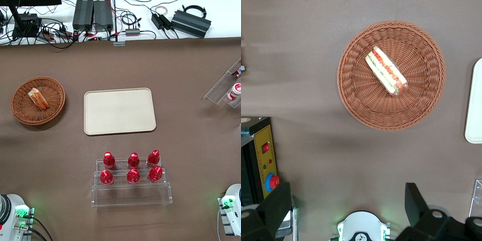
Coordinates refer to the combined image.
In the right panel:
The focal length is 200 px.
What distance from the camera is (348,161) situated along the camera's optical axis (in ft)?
2.194

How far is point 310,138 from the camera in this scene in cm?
65.2

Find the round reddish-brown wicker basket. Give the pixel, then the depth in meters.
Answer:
[357,98], 0.591 meters

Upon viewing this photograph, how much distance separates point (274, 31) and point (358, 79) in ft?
0.911

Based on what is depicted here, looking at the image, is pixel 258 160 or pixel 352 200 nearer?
pixel 258 160

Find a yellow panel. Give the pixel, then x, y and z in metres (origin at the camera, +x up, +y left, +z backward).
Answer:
(264, 161), at (-0.125, 0.296, -0.596)

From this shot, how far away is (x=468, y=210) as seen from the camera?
0.701 meters

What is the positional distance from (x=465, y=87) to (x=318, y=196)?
625 millimetres

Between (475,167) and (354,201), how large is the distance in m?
0.440

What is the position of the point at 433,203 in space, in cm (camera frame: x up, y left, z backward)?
(-30.1, -26.1, -70.0)

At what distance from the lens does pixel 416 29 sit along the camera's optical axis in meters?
0.490

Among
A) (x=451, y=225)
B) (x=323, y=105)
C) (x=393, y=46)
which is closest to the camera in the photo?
(x=451, y=225)

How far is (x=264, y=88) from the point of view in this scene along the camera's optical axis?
61.3 cm

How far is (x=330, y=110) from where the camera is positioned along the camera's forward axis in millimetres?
622

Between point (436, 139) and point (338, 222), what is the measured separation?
1.592 ft

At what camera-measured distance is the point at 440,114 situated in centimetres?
60.8

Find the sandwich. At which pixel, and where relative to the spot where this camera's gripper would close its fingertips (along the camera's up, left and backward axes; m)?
[386,71], offset (0.175, -0.073, -0.318)

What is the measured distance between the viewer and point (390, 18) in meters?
0.540

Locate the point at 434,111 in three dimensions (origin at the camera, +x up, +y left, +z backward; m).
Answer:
(0.028, -0.228, -0.606)

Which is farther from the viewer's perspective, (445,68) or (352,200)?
(352,200)
